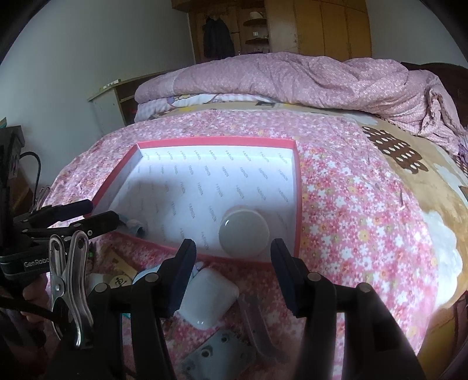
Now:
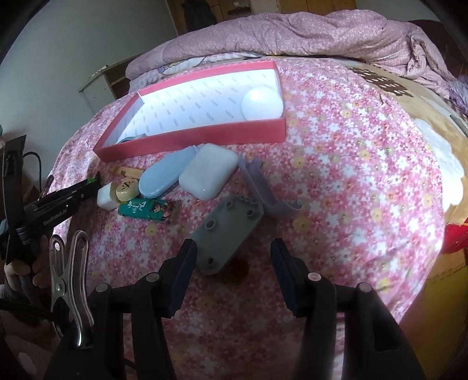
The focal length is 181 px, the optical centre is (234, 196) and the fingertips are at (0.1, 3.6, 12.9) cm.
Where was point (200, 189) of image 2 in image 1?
[197, 322]
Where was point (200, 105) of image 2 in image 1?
[203, 190]
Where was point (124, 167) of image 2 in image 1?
[116, 253]
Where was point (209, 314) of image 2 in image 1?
out of view
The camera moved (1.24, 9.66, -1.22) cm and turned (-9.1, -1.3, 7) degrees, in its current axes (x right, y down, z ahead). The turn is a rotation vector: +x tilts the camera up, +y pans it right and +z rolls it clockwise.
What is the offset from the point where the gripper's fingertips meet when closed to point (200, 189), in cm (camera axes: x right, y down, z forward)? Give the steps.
Same point in image 1: (197, 322)
Lens distortion: too large to triangulate
Depth ≈ 15.3 cm
Right of the camera = (x - centre x) · depth / focal length = (200 - 234) · 15.3 / 181 = -2.9 cm
Down from the camera = (y - centre y) · depth / focal length = (189 - 196) · 15.3 / 181 = -0.6 cm
Offset = (right, down, depth) - fingertips = (-2.9, -0.6, 15.3) - (0.1, 3.6, 12.9) = (-3.0, -4.2, 2.4) cm
Would the fingertips close on that exact spot? no
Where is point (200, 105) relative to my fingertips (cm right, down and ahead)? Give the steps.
Same point in image 1: (203, 190)
Lens distortion: too large to triangulate
Depth ≈ 24.7 cm
Right of the camera ≈ -5.1 cm
Down from the camera ≈ -13.8 cm
Offset = (right, down, depth) - fingertips = (-5.1, -13.8, 24.7) - (0.1, 3.6, 12.9) = (-5.2, -17.4, 11.8) cm
Would the fingertips close on that exact spot? no
